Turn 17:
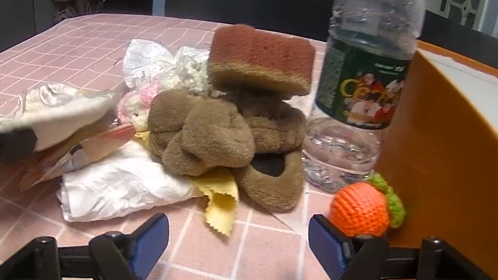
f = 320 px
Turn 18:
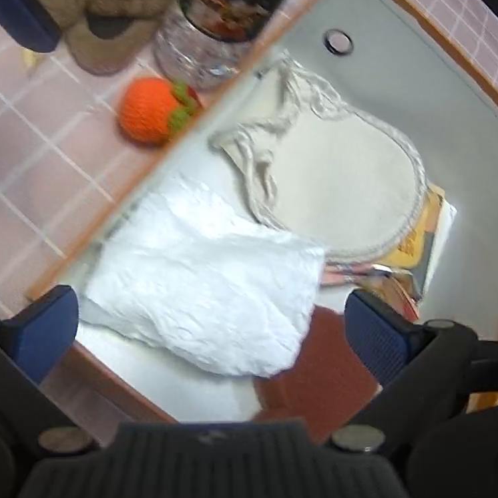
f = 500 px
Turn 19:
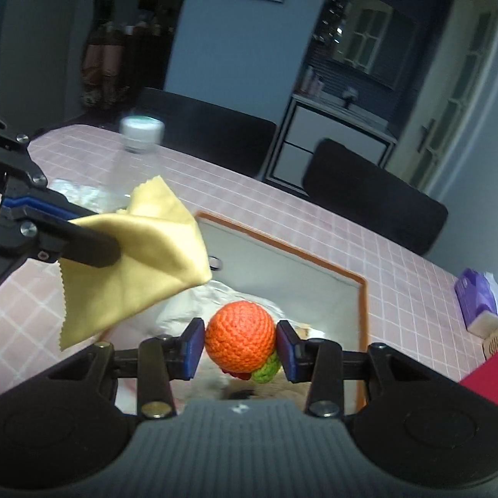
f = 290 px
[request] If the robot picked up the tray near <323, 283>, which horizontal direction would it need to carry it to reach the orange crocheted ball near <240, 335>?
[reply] Left.
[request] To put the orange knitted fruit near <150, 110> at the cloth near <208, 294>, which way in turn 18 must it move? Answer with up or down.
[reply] Down.
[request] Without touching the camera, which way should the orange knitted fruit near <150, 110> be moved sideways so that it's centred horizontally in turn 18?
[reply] Right.
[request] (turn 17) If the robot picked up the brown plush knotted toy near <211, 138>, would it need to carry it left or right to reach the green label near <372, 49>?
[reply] Right.
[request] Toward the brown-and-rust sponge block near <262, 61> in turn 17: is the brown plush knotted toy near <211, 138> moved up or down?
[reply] Up.
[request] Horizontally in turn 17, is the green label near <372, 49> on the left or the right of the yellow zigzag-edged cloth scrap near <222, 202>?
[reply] Right.
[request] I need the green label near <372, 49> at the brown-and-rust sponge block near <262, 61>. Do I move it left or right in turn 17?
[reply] Left.
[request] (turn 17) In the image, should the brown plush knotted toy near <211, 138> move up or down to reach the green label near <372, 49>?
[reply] Up.
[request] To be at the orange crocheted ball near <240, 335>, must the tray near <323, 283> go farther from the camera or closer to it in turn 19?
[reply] Closer.
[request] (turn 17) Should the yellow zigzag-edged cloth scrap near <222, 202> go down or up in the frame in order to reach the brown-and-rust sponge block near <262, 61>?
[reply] Up.
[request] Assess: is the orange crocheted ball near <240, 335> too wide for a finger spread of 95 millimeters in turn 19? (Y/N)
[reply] N.
